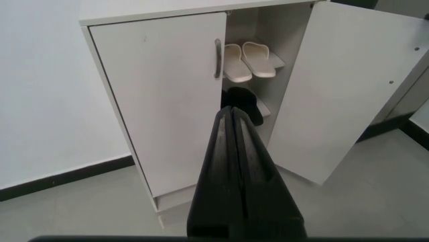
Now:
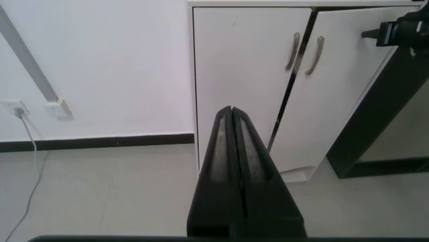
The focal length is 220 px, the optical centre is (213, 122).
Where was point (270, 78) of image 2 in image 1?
[198, 89]
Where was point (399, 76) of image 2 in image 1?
hidden
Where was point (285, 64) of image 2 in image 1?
[213, 72]
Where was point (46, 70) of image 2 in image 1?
out of view
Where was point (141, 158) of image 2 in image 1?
[85, 194]
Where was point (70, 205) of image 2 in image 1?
out of view
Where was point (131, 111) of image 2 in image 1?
[60, 144]
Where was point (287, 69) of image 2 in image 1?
[216, 77]
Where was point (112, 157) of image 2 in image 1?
[50, 200]
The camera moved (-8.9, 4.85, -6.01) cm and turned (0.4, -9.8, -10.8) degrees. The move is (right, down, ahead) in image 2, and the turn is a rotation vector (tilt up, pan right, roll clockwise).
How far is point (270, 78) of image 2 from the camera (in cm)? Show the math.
Match in image 1: (198, 89)
Lens distortion: small
With the camera's turn undone = (198, 89) rotated by (-0.4, 9.8, 10.8) degrees = (242, 92)
Parallax in x = 242 - 270 = -28 px
Pixels from centre = 242 - 213 = 29 px
Depth = (focal length × move right - pixels from centre × move ahead) / parallax = (220 × (-8.9) - 29 × (-6.01)) / (-28) = (-1958 - (-174.29)) / (-28) = -1783.71 / (-28) = 63.7 cm
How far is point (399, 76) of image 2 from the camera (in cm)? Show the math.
Match in image 1: hidden, so can't triangulate
Estimated depth ≈ 79.8 cm
